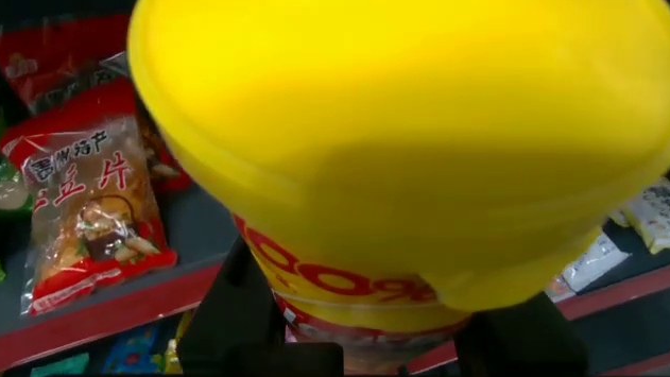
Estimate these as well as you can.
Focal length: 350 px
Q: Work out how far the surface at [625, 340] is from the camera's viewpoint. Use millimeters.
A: 910 mm.
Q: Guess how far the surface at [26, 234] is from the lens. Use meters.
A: 0.503 m.
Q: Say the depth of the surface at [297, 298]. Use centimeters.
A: 6.3 cm.
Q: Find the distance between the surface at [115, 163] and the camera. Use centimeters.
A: 40.6 cm.
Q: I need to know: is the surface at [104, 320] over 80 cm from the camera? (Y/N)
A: N.
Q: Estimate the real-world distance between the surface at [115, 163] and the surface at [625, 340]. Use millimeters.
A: 1231 mm.
